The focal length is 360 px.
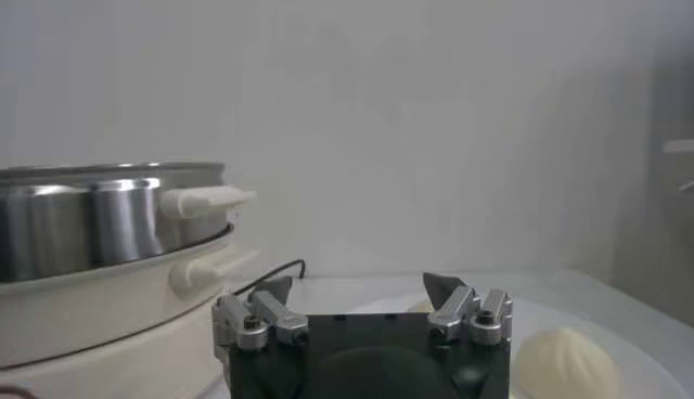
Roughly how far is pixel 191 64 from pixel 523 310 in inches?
26.72

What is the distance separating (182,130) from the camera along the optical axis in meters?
0.667

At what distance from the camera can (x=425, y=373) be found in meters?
0.120

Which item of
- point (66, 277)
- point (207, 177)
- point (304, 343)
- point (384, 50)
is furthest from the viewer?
point (384, 50)

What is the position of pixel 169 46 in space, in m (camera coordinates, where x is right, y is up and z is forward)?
(-0.329, 0.292, 0.649)

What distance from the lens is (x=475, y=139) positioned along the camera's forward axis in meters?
0.666

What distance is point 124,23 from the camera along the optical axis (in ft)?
2.113

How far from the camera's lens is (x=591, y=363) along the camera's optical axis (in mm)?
296

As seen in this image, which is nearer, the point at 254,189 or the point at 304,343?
the point at 304,343

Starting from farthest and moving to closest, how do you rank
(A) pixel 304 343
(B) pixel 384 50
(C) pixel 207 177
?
(B) pixel 384 50 > (C) pixel 207 177 > (A) pixel 304 343

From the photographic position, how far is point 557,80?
0.655 meters

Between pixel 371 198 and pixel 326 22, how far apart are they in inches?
13.03

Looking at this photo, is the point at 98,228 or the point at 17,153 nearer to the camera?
the point at 98,228

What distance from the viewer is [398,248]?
2.252 feet

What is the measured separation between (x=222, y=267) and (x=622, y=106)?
29.46 inches

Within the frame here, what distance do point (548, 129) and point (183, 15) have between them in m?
0.702

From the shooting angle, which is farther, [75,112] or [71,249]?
[75,112]

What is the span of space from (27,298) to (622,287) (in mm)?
883

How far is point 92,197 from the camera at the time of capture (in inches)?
10.14

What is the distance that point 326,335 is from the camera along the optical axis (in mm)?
148

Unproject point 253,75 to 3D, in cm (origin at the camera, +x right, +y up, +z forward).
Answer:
(-17.7, 23.9, 65.4)

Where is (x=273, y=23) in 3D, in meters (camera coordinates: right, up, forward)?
(-0.137, 0.330, 0.643)

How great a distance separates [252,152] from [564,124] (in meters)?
0.586
